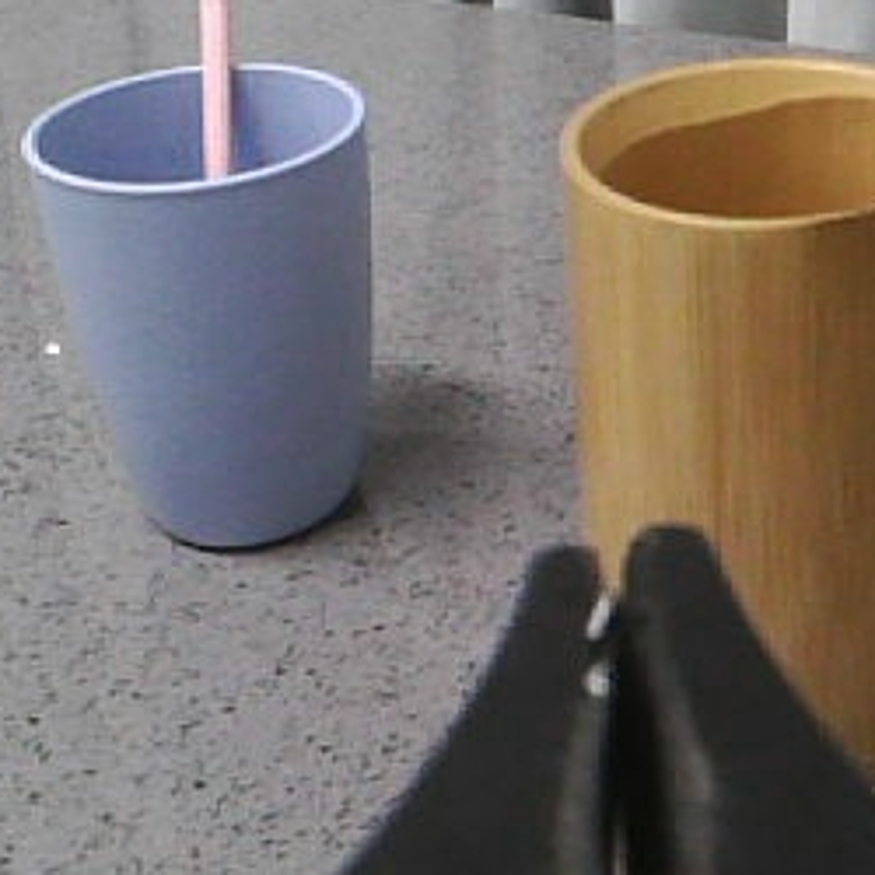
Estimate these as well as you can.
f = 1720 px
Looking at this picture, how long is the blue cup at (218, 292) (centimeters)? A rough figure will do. It's about 12 centimeters long.
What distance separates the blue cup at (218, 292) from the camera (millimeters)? 384 millimeters.
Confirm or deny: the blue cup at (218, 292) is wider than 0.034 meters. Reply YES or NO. YES
